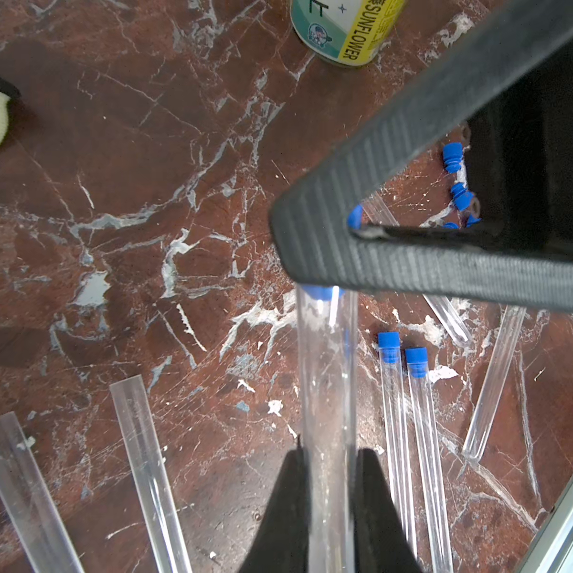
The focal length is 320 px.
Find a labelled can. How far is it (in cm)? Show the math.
Location: (343, 28)
Endpoints: (296, 33), (388, 33)
Span in the image = 388 - 296 = 92 px
Real span ≈ 7.0 cm
Depth = focal length · real span / span in the image = 320 · 7.0 / 92 = 24.3 cm
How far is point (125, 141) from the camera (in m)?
0.200
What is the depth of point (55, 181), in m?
0.184
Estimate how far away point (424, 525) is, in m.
0.233
